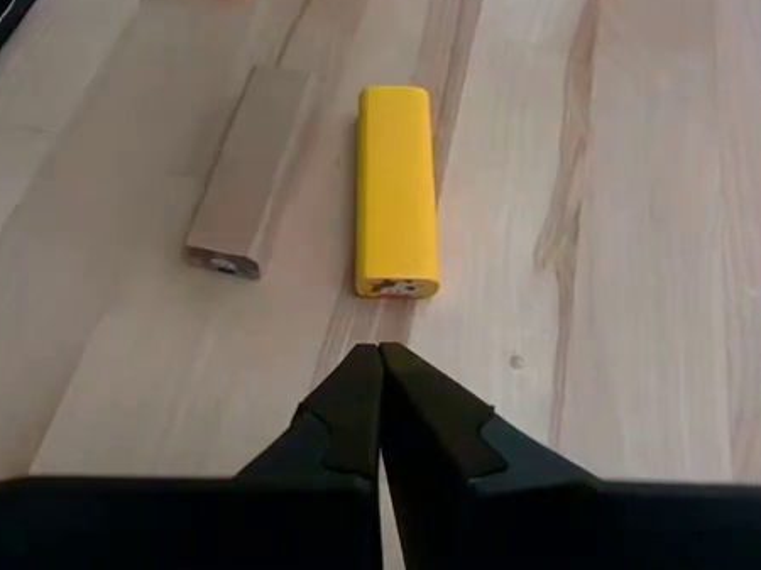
What width must the gripper clear to close on the yellow block, in cm? Number only.
2.5
How far does the yellow block lie from the point of view of this shot, in cm? Number only.
17.2
